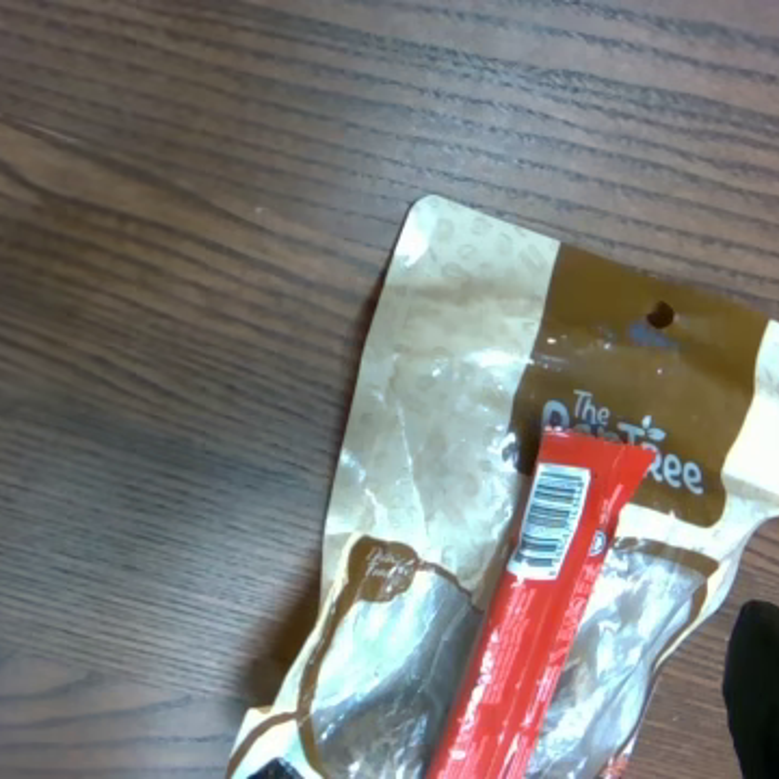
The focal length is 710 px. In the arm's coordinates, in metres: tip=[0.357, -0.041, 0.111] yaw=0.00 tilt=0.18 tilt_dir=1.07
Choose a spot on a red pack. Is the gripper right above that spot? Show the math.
Red pack: pixel (557, 522)
Where the gripper would land: (309, 385)
Error right in the image ≈ 0.065 m
Error up in the image ≈ -0.028 m
Image right, in the arm's axes = (cos(yaw), sin(yaw)) = (cos(0.00), sin(0.00)) = (1.000, 0.000)
Image up, in the arm's axes = (-sin(yaw), cos(yaw)) = (0.000, 1.000)
Move = error right × image right + error up × image up = 0.065 × (1.000, 0.000) + (-0.028) × (0.000, 1.000) = (0.065, -0.028) m
Goal = tip + move = (0.357, -0.041) + (0.065, -0.028) = (0.422, -0.069) m
Length of the move = √(0.065² + (-0.028)²) = 0.071 m
Lined up (within 0.02 m)? 0.071 ≥ 0.02, so no
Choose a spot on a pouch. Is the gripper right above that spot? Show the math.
Pouch: pixel (453, 412)
Where the gripper would land: (309, 385)
Error right in the image ≈ 0.041 m
Error up in the image ≈ -0.004 m
Image right, in the arm's axes = (cos(yaw), sin(yaw)) = (cos(0.00), sin(0.00)) = (1.000, 0.000)
Image up, in the arm's axes = (-sin(yaw), cos(yaw)) = (0.000, 1.000)
Move = error right × image right + error up × image up = 0.041 × (1.000, 0.000) + (-0.004) × (0.000, 1.000) = (0.041, -0.004) m
Goal = tip + move = (0.357, -0.041) + (0.041, -0.004) = (0.398, -0.045) m
Length of the move = √(0.041² + (-0.004)²) = 0.041 m
Lined up (within 0.02 m)? 0.041 ≥ 0.02, so no
